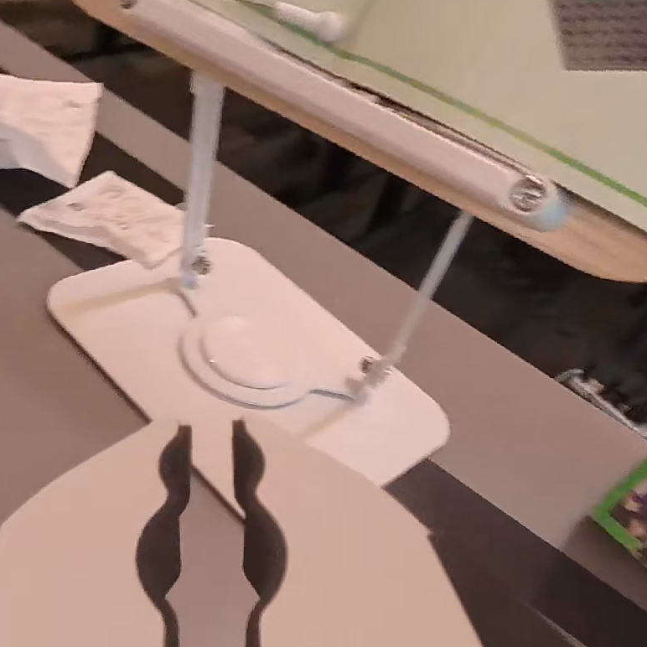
**closest to cam between point (408, 221) and point (376, 91)?**
Point (376, 91)

**Point (625, 365) — depth?**
76.9 in

**From the camera's point of view, which is nearer: point (49, 199) or point (494, 10)?**
Point (494, 10)

**Estimate how far from the lens point (346, 182) is.**
91.4 in

**At what distance from the camera does point (567, 28) appear?**
10.8 in

